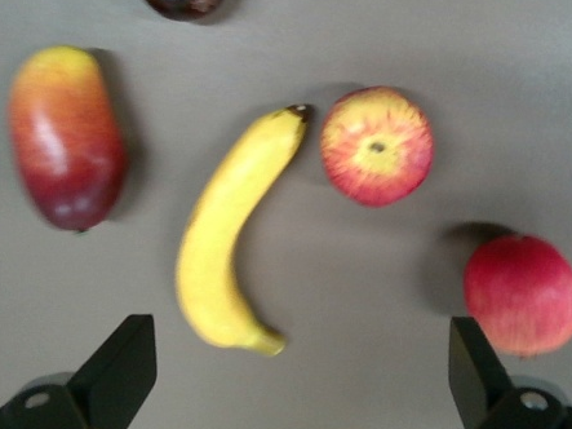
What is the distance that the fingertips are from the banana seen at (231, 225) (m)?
roughly 0.182 metres
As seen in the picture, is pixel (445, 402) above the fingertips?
no
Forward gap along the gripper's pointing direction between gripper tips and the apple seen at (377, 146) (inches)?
roughly 5.4 inches
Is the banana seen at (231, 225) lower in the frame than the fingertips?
no
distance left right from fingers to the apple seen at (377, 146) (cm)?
3.6 centimetres right
